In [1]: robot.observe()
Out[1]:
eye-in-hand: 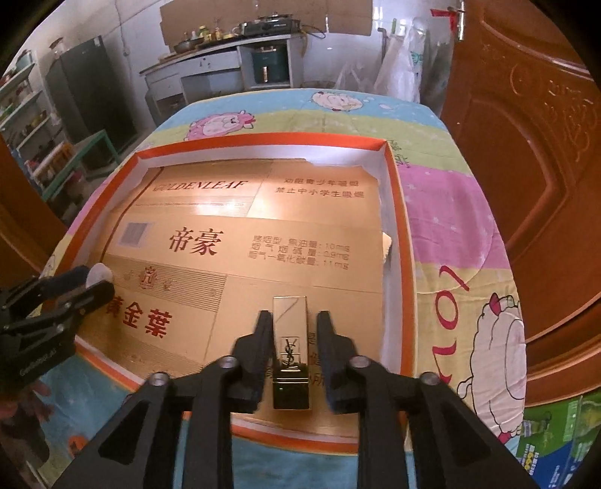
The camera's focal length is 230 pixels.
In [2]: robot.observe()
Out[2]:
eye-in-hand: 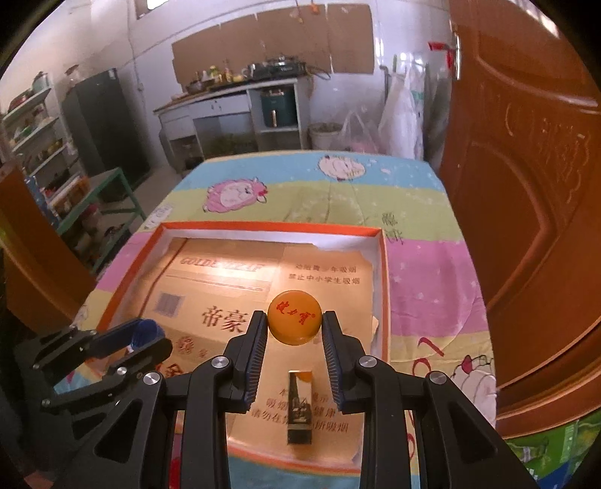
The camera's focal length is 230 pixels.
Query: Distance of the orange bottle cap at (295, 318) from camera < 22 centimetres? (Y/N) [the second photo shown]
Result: Y
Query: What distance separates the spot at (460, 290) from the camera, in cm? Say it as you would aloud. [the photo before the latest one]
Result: fourteen centimetres
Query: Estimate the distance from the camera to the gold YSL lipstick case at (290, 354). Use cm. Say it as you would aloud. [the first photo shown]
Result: eleven centimetres
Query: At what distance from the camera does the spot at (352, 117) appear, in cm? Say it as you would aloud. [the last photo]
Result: one hundred one centimetres
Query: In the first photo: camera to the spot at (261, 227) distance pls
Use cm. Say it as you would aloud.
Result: seventeen centimetres
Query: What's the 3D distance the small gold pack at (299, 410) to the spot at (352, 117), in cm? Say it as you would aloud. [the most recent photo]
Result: one hundred twenty-three centimetres
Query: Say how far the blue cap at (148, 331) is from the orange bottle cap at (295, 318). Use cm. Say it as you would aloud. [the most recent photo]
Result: twelve centimetres
